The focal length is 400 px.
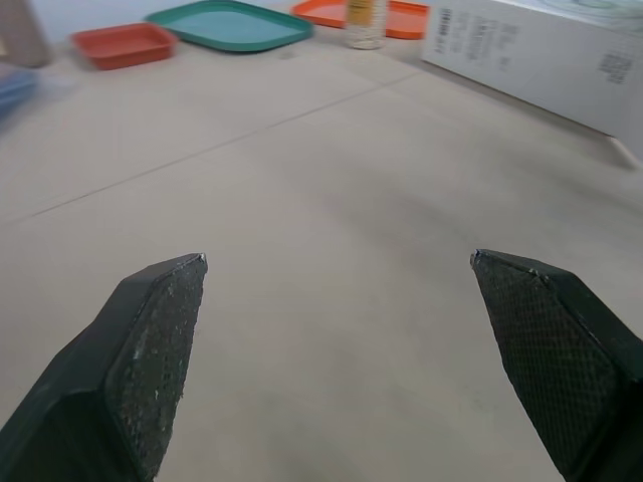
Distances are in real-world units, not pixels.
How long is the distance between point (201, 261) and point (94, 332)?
38 mm

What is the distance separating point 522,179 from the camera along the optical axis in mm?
308

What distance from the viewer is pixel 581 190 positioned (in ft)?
0.981

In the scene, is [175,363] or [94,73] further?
[94,73]

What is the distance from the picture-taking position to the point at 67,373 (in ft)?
0.180

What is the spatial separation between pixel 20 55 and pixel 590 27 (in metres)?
0.594

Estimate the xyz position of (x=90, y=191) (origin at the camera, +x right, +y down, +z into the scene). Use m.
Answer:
(-0.170, -0.037, 0.284)

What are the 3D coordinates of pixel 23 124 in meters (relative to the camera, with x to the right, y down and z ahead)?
(-0.280, -0.110, 0.360)

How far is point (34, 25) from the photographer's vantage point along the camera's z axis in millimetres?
430

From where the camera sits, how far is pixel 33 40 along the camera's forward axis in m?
0.435

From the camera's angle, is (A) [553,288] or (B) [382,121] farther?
(B) [382,121]

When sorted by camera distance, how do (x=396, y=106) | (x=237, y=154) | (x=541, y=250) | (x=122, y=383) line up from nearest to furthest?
(x=122, y=383), (x=541, y=250), (x=237, y=154), (x=396, y=106)

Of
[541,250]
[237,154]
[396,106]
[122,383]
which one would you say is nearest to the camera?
[122,383]

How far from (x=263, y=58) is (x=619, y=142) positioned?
0.400 m

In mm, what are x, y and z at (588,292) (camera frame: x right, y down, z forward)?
(49, 9, 71)

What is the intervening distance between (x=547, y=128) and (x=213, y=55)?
0.402 meters

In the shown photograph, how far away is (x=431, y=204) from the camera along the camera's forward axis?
27.9 cm

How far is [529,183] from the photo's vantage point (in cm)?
30.4

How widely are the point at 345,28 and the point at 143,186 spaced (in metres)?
0.399

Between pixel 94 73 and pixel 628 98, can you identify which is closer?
pixel 628 98

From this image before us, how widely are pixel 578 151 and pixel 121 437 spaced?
40.1 centimetres

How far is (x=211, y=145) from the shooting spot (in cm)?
33.2

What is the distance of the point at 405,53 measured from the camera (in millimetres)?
511
